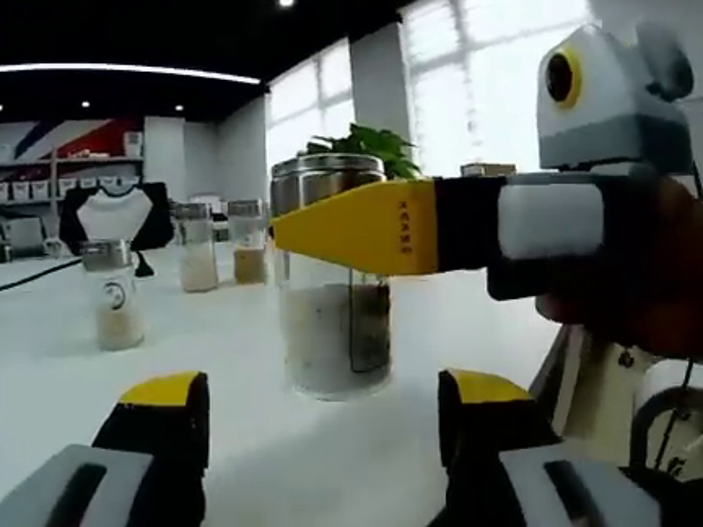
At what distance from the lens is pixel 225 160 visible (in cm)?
514.9

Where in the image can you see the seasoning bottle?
(332,280)

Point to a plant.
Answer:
(357, 147)

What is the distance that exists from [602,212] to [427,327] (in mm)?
221

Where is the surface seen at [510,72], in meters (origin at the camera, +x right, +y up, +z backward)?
(1.180, 1.331, -1.995)

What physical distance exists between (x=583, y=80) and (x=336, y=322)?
5.28 inches

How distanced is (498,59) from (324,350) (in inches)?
105.22

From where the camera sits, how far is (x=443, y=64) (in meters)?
2.36

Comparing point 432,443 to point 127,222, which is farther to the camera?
point 127,222

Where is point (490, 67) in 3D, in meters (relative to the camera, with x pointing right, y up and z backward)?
(1.071, 1.415, -2.089)

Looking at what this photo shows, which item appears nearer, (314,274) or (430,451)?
(314,274)

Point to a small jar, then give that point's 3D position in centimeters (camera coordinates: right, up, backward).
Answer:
(116,296), at (-18.1, -3.1, -22.0)

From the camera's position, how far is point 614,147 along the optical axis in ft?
0.30

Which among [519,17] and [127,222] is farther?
[519,17]

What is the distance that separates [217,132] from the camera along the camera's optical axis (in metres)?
5.18

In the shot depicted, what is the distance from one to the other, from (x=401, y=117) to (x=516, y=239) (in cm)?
292.2

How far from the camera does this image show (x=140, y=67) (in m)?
2.74

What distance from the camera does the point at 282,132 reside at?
13.290 ft

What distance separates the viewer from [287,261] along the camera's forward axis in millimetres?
110

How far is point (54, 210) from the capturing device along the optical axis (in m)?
3.25
